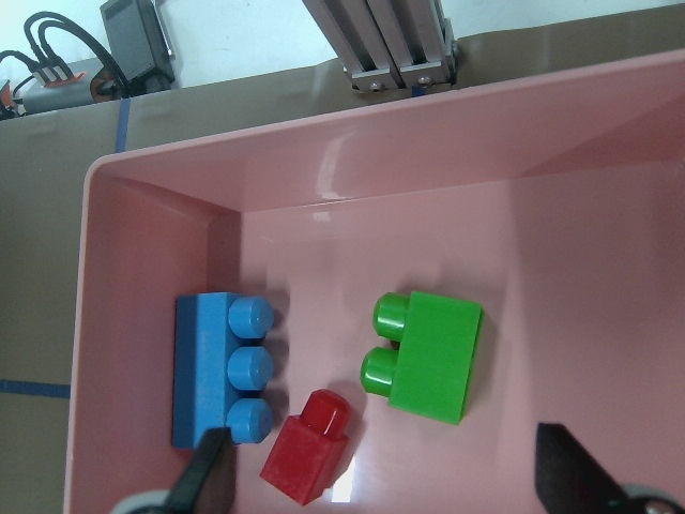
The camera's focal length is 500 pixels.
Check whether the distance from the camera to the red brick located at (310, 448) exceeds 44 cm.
No

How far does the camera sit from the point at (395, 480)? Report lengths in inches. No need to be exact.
11 in

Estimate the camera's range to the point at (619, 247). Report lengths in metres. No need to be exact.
0.27 m

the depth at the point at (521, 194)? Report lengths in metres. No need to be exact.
0.29 m

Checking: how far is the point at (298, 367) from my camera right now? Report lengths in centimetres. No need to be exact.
32 cm

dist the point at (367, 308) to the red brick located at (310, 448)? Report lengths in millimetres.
88 mm

